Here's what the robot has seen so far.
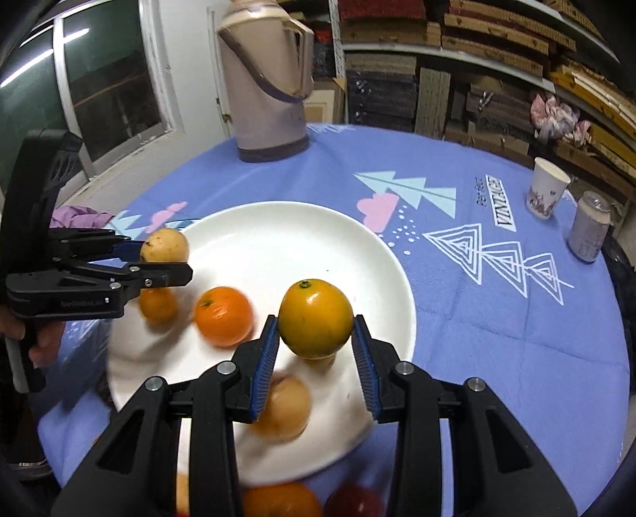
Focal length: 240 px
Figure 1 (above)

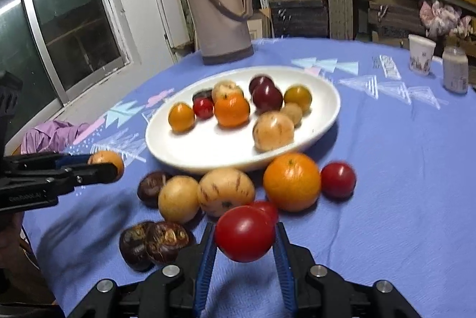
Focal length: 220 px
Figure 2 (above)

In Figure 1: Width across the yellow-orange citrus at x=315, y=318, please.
3.7 centimeters or so.
